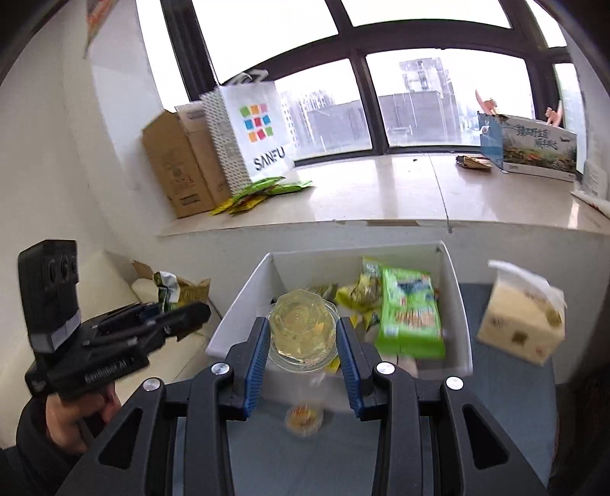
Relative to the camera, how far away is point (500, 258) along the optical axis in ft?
0.98

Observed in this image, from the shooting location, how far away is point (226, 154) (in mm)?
702

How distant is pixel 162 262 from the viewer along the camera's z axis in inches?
33.81

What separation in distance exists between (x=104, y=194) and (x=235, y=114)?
74.1 centimetres

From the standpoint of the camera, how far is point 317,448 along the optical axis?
8.82 inches

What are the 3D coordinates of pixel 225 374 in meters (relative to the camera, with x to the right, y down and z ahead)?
(-0.027, 0.039, 0.074)

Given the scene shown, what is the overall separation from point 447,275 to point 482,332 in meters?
0.11

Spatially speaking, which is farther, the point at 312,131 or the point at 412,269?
the point at 312,131

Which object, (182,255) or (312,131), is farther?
(312,131)

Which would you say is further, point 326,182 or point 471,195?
point 326,182

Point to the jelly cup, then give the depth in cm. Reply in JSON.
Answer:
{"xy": [302, 330], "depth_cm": 10.9}

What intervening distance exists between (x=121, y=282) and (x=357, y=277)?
1219 mm

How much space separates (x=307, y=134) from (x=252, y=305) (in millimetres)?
824

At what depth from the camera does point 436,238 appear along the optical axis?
1.126ft

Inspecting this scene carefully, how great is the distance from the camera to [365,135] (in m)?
0.79

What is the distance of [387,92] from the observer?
642 millimetres

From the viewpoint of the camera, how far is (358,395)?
69mm

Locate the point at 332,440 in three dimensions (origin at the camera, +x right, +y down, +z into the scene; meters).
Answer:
(0.039, 0.218, 0.229)
